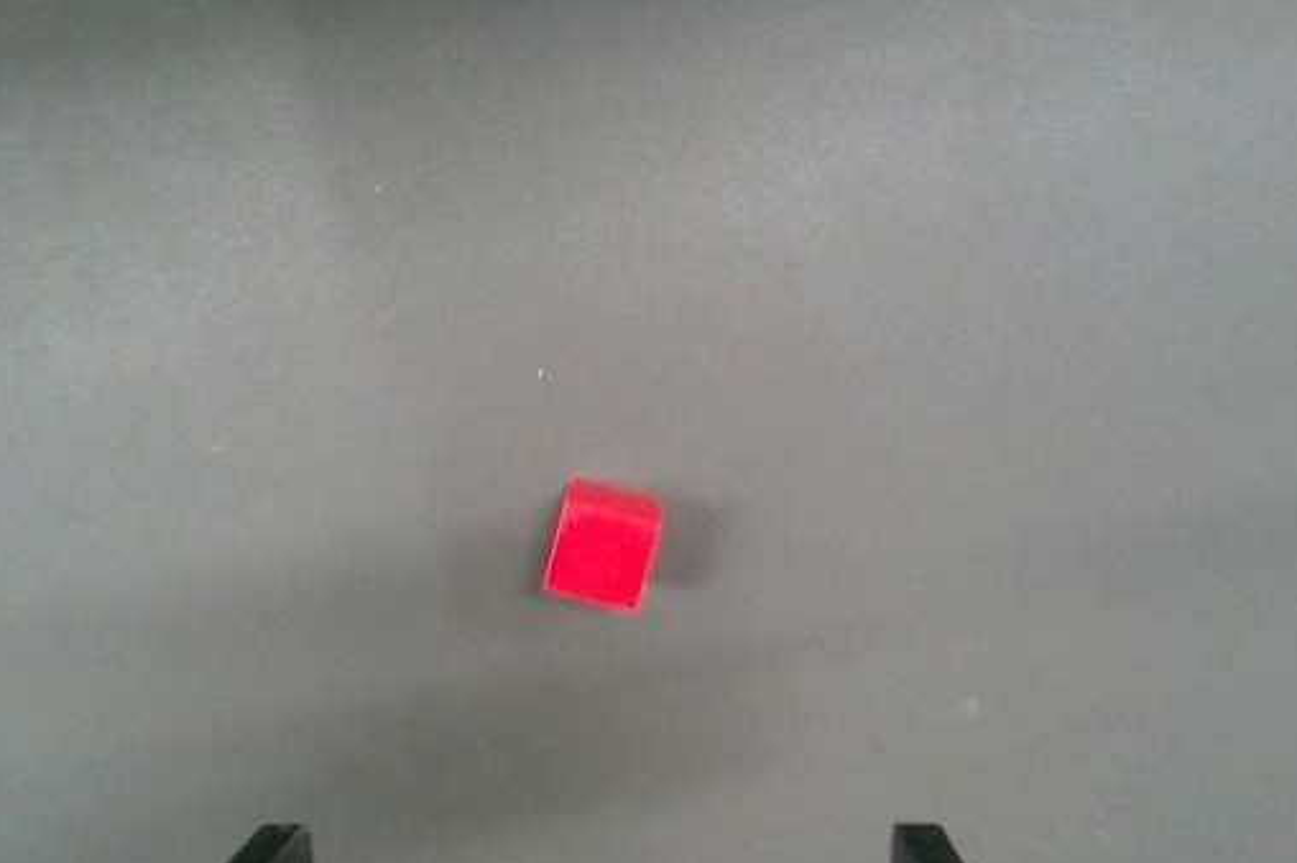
The breadth of the red cube at pixel (x=608, y=532) is about 4 cm.
